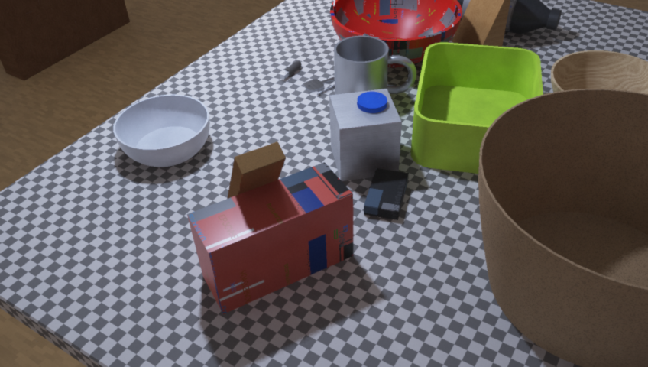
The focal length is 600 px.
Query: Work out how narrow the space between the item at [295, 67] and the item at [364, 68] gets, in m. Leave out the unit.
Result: 0.080
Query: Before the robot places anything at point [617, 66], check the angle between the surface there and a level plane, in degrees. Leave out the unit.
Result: 69
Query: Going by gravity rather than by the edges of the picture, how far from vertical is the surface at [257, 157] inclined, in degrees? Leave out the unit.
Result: 61
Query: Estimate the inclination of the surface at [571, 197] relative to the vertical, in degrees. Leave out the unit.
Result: 14
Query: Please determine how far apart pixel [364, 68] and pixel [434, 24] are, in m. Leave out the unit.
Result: 0.221
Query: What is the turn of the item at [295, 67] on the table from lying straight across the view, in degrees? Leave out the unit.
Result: 57
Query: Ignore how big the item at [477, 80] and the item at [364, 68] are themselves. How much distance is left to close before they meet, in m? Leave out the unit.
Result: 0.007
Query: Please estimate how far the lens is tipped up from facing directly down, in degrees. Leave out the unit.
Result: 49
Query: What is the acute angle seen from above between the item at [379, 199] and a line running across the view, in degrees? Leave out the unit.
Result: 75
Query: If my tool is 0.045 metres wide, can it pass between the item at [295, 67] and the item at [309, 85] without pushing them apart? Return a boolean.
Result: False
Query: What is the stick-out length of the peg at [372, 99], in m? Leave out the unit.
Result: 0.006
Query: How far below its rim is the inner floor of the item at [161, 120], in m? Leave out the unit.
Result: 0.037
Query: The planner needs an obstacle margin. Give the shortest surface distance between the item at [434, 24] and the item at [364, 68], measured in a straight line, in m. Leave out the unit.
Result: 0.005
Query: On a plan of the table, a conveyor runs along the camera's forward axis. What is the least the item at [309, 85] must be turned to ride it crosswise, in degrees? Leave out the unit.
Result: 29
